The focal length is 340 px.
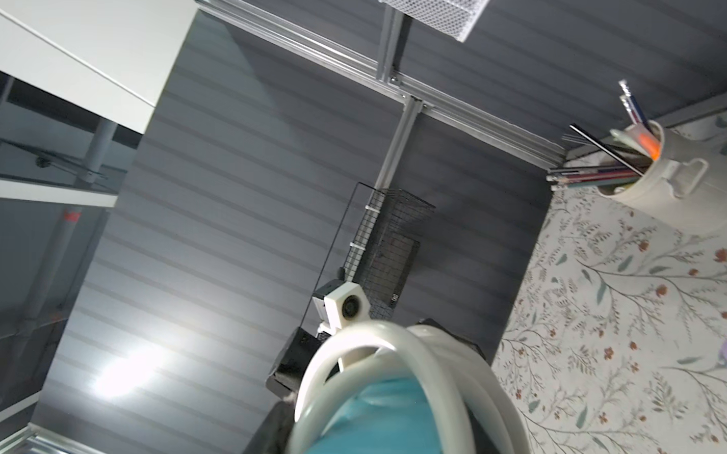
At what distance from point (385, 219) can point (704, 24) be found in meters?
0.588

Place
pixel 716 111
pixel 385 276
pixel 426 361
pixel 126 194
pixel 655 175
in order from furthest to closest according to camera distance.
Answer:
pixel 126 194 > pixel 385 276 > pixel 716 111 > pixel 655 175 > pixel 426 361

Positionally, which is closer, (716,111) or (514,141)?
(716,111)

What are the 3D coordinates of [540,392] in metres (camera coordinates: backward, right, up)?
(-0.572, 0.301, -0.261)

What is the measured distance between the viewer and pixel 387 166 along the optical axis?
2.674 feet

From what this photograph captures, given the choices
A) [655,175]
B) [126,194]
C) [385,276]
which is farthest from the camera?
[126,194]

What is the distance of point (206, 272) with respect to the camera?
0.812 m

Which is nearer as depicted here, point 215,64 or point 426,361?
point 426,361

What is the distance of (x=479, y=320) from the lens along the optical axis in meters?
0.829

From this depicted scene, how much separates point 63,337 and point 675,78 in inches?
48.89

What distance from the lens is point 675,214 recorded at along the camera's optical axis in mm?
380

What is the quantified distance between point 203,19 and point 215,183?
0.366 m

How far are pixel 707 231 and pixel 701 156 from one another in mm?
92

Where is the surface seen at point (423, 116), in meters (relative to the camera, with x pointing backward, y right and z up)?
(-0.833, 0.147, 0.253)

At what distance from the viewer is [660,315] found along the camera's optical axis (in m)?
0.410

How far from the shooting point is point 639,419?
391 mm

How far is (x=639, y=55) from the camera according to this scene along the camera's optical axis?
45.6 centimetres

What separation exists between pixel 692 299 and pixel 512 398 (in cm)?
35.5

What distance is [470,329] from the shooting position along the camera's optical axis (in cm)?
82.8

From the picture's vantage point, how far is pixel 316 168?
2.705ft

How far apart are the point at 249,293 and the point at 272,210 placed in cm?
18.8

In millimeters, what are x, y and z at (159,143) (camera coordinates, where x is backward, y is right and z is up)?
(-816, -472, 182)

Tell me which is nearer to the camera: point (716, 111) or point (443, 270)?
point (716, 111)
